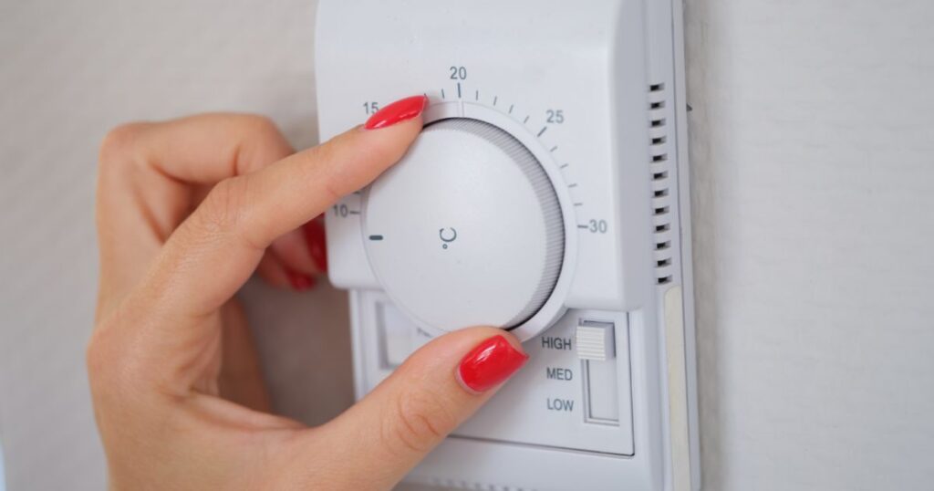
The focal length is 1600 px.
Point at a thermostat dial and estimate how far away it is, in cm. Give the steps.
Location: (464, 228)
Endpoints: (438, 121), (489, 324)
Span in pixels = √((489 − 438)² + (324 − 121)²) = 209 px
True span ≈ 4.6 cm
Depth = focal length × true span / span in pixels = 1600 × 4.6 / 209 = 35.2 cm
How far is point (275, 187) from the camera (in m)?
0.364
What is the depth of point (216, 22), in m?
0.429
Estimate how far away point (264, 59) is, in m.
0.425
